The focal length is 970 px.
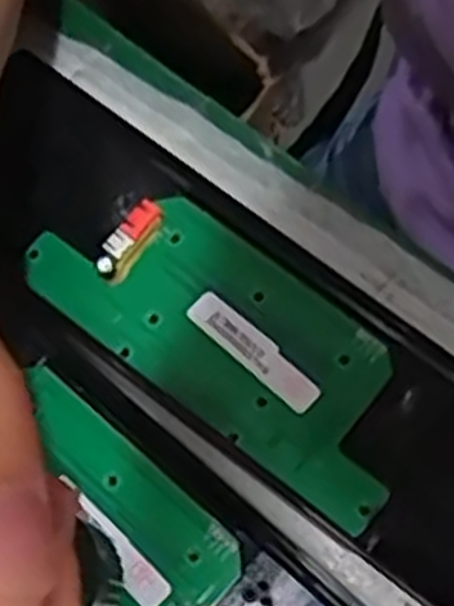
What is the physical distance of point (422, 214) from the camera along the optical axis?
0.448m

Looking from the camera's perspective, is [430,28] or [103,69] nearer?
[430,28]

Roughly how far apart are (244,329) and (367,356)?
39 mm

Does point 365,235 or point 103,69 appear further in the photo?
point 103,69

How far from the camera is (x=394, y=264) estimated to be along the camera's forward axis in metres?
0.324

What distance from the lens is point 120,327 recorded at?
307 mm

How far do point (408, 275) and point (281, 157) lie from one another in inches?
2.39

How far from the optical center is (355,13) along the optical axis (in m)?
1.242

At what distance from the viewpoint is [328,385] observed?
29.6 centimetres

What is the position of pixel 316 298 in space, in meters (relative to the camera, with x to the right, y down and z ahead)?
(0.028, -0.001, 0.306)

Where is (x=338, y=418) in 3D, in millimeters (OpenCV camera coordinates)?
(34, 35, 292)

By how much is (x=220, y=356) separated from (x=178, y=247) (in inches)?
1.52

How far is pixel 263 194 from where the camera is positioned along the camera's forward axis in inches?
13.15

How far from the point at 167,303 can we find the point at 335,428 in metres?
0.066

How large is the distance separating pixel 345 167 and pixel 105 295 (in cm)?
26.7

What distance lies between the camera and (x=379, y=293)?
32.1 centimetres

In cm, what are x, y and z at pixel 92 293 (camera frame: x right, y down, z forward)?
(-4.2, -0.2, 31.1)

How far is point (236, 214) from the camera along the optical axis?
323mm

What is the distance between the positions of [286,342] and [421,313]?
4.9 cm

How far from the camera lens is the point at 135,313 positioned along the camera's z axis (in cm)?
30.8
